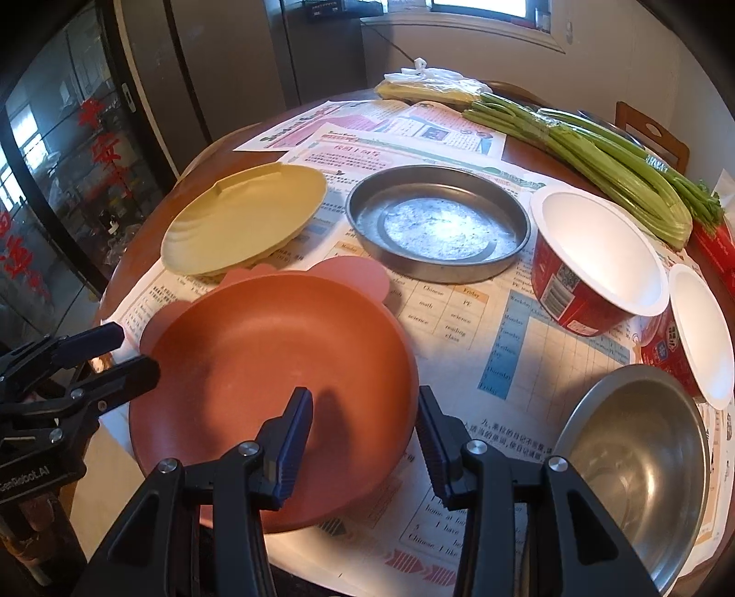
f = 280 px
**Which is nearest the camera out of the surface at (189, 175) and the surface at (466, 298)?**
The surface at (466, 298) is the nearer one.

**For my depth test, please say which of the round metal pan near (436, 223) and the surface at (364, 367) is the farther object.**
The round metal pan near (436, 223), it's more distant.

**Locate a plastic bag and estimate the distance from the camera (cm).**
(432, 85), 37 centimeters

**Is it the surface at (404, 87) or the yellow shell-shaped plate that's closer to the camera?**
Looks like the yellow shell-shaped plate.

